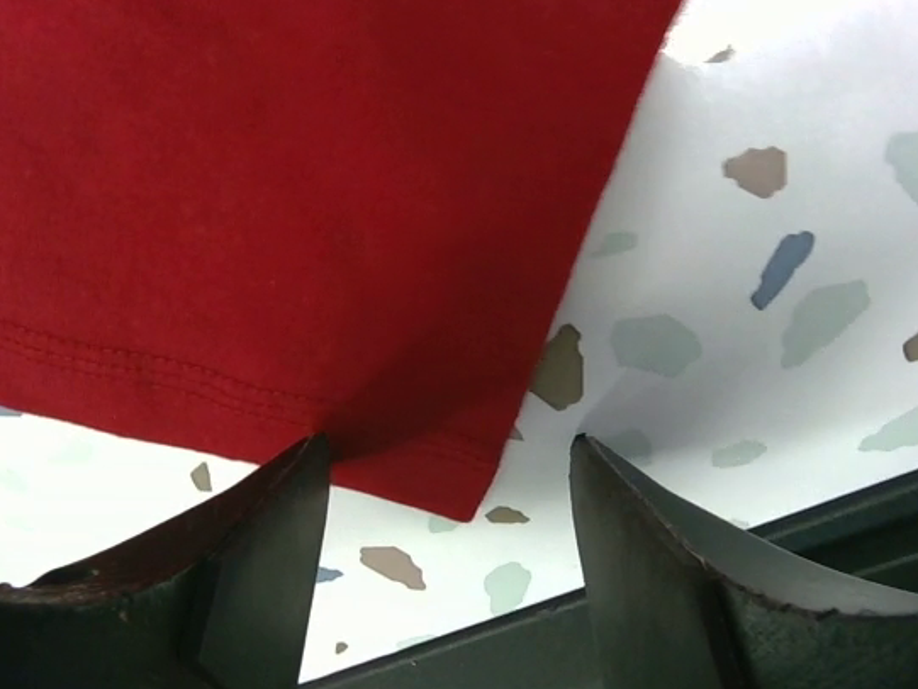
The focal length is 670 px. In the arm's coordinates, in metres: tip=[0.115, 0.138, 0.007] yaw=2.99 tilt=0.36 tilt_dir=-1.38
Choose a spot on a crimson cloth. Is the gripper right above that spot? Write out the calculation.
Crimson cloth: at (235, 207)
Going straight down, the gripper lands at: (450, 446)
Error right in the image ≈ -0.041 m
Error up in the image ≈ 0.054 m
Image right, in the arm's axes = (cos(yaw), sin(yaw)) = (cos(2.99), sin(2.99)) = (-0.989, 0.151)
Image up, in the arm's axes = (-sin(yaw), cos(yaw)) = (-0.151, -0.989)
Move = error right × image right + error up × image up = -0.041 × (-0.989, 0.151) + 0.054 × (-0.151, -0.989) = (0.032, -0.060) m
Target = tip + move = (0.115, 0.138) + (0.032, -0.060) = (0.147, 0.078) m
Distance to move = √(0.032² + (-0.060)²) = 0.068 m
Lined up (within 0.02 m)? 0.068 ≥ 0.02, so no
